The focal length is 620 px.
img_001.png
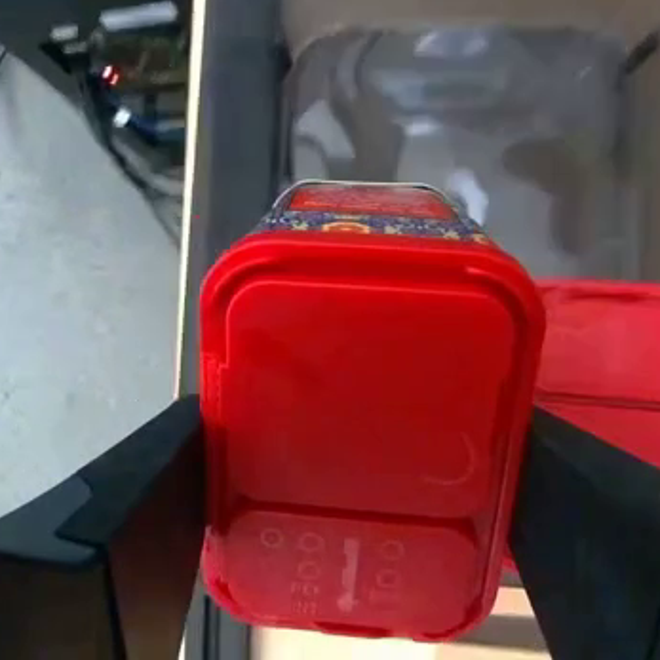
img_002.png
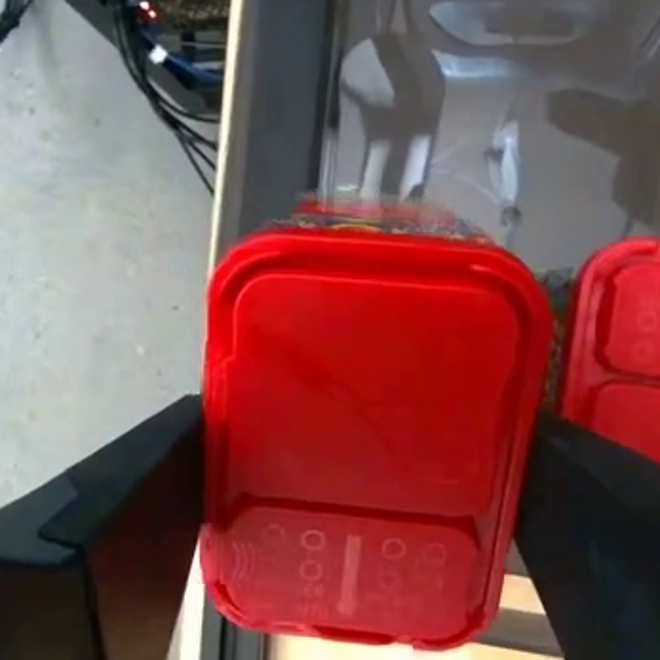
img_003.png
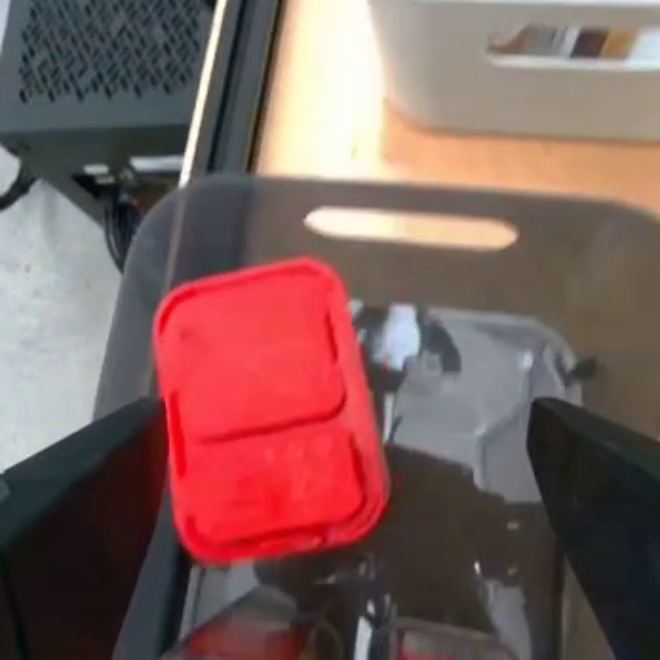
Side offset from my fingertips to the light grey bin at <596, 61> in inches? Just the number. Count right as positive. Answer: 3.2
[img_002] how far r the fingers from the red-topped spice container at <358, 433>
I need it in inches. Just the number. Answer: 0.9
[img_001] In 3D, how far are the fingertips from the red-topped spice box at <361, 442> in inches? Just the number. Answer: 0.9
